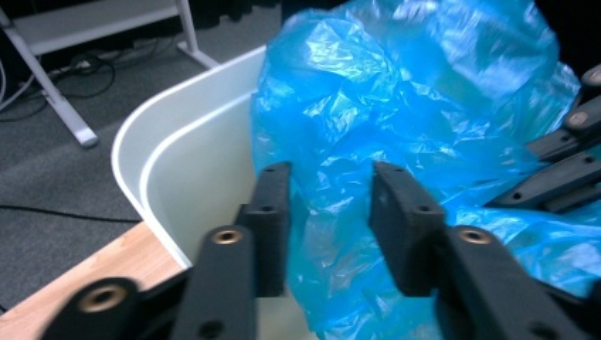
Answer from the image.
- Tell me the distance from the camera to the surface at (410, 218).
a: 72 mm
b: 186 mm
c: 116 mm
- a
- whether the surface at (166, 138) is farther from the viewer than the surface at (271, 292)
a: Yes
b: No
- a
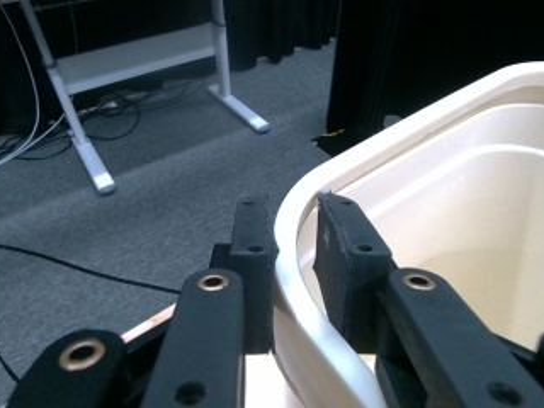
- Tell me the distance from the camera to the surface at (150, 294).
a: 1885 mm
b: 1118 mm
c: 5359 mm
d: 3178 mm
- b
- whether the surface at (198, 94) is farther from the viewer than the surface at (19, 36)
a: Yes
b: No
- a
